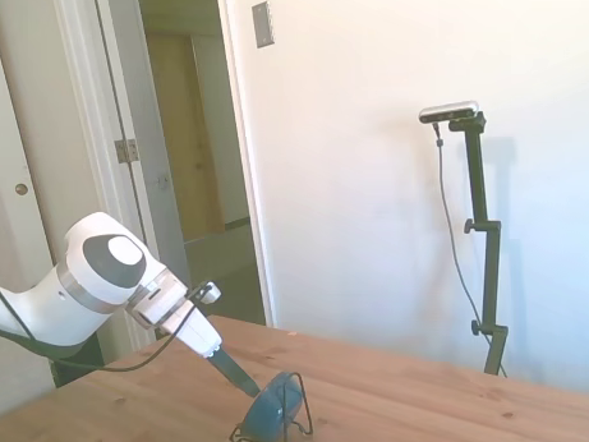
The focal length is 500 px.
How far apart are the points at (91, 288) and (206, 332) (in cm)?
15.8
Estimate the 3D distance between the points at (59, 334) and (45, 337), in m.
0.017
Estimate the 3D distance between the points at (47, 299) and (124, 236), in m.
0.125
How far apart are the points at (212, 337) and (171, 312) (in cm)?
6.6
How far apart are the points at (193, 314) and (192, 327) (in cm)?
1.7
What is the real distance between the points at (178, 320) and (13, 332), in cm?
19.8
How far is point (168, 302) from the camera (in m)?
0.678
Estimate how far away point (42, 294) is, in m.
0.634
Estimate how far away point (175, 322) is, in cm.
67.2
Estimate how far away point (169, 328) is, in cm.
66.9
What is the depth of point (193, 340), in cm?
67.0
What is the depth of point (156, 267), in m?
0.735
